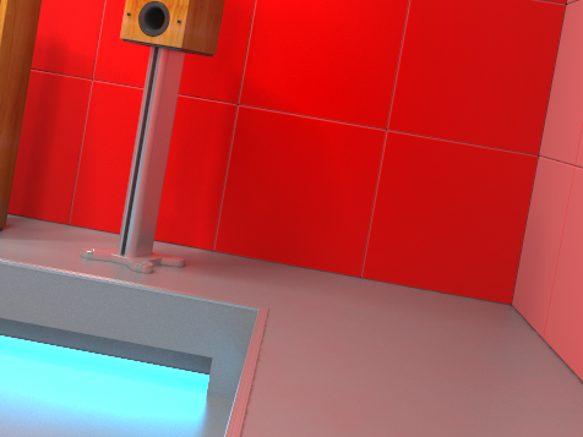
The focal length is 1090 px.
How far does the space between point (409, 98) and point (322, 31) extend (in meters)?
0.36

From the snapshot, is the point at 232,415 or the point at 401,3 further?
the point at 401,3

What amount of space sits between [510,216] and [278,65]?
91 cm

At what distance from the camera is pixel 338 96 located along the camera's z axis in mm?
3589

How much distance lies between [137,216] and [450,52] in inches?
46.6

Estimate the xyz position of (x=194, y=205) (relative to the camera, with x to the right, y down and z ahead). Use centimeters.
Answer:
(-33, -5, 364)

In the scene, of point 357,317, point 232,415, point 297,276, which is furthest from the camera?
point 297,276

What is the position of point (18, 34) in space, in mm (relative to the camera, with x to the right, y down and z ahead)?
(-809, -544, 3156)

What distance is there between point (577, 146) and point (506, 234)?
1.94 ft

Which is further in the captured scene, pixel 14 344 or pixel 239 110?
pixel 239 110

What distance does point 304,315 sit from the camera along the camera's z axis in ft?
9.51

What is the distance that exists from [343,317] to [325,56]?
3.31 feet

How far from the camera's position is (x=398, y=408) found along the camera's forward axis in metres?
2.18

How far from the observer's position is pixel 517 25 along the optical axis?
3550mm

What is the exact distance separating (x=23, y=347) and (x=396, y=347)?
1047mm

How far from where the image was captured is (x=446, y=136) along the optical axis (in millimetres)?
3597

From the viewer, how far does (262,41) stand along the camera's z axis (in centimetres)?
357

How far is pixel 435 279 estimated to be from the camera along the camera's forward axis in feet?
12.0

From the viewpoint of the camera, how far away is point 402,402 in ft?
7.32

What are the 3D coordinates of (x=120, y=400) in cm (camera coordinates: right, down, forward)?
(-42, 45, 272)

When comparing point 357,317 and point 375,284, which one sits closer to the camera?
point 357,317

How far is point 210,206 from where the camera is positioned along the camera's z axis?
11.9 feet

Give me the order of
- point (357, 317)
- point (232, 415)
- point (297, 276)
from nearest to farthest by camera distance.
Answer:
point (232, 415), point (357, 317), point (297, 276)
